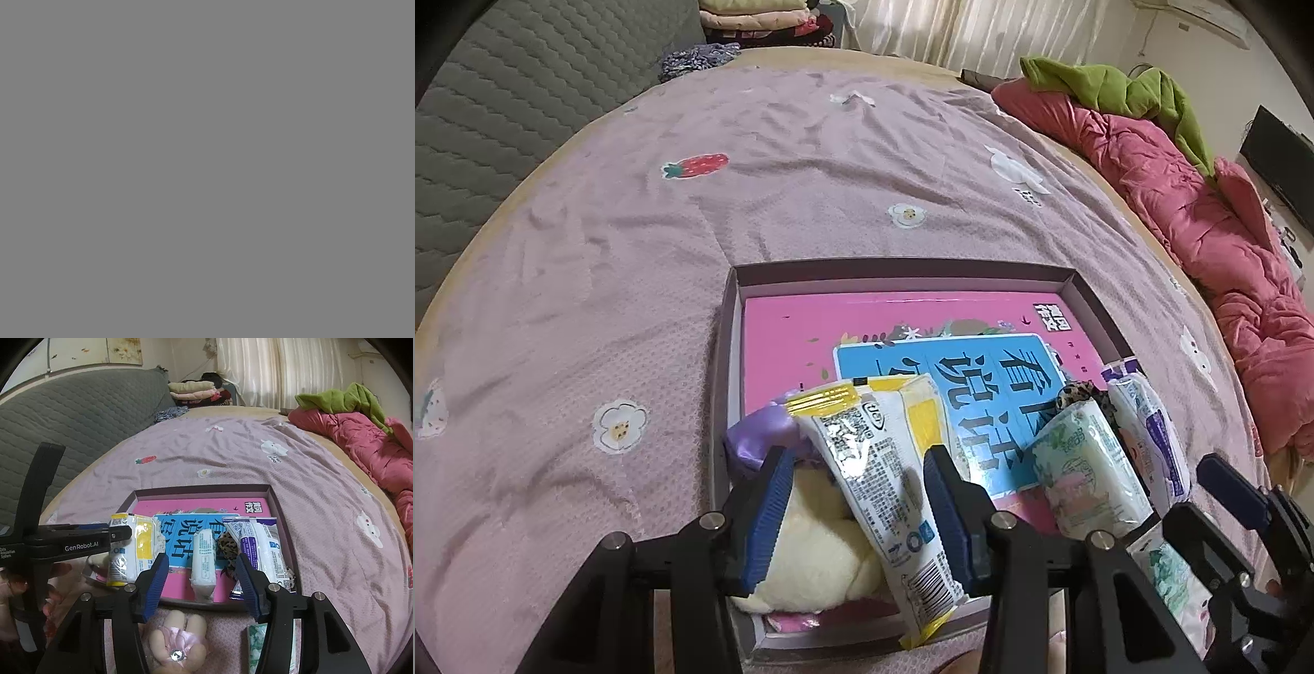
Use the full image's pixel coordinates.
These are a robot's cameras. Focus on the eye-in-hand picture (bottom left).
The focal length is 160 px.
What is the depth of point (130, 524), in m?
0.216
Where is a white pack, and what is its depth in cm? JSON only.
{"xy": [203, 565], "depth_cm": 15.4}
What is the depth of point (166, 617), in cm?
15.4
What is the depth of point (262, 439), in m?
0.522
